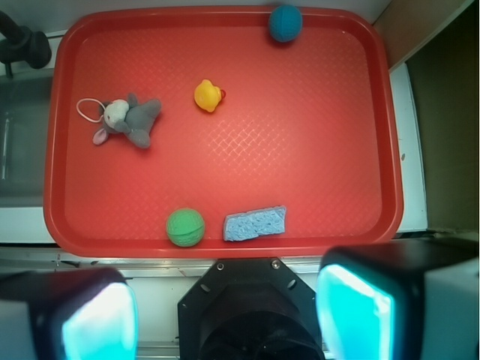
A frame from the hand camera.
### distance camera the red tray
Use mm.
266 millimetres

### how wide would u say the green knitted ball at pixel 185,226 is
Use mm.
39 millimetres

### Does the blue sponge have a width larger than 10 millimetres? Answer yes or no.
Yes

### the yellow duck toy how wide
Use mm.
32 millimetres

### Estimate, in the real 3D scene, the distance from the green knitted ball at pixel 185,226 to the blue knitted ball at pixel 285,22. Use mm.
254 millimetres

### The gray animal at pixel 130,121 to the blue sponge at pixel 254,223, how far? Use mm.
168 millimetres

